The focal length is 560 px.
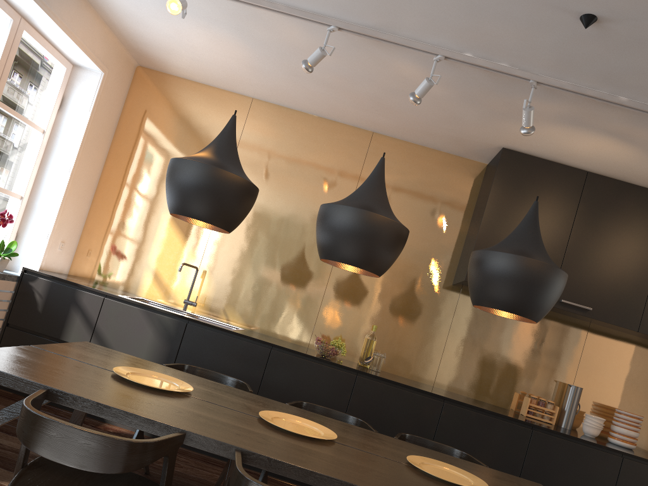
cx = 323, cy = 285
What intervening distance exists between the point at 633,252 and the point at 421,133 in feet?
5.95

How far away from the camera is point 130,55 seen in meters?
4.66

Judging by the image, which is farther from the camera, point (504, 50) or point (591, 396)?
point (591, 396)

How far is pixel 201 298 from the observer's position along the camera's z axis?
469 centimetres

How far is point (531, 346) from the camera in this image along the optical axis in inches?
180

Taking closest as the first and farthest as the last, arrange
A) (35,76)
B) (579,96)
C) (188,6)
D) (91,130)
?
(579,96)
(188,6)
(91,130)
(35,76)

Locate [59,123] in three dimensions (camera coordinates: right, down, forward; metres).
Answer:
(-2.06, -1.26, 4.35)

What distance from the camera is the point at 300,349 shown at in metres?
4.17

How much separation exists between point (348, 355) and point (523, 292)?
2.50m

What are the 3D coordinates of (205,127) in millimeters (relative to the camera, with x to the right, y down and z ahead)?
(-1010, -1349, 4790)

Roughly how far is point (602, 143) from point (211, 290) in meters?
3.11

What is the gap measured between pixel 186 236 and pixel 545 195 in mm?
2884

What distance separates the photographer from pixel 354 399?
3.89 m

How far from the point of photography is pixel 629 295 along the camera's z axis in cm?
409

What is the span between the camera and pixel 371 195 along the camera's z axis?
2.39 m

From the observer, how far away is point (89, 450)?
1.60 metres

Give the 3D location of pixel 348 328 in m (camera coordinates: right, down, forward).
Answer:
(0.21, 0.36, 4.63)

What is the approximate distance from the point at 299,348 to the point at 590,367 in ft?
7.77

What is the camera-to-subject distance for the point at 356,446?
2.43 meters

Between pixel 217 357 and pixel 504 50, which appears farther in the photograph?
pixel 217 357

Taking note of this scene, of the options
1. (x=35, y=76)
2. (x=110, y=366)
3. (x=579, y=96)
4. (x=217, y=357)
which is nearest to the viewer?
(x=110, y=366)

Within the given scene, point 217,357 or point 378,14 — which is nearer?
point 378,14

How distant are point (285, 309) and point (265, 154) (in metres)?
1.33
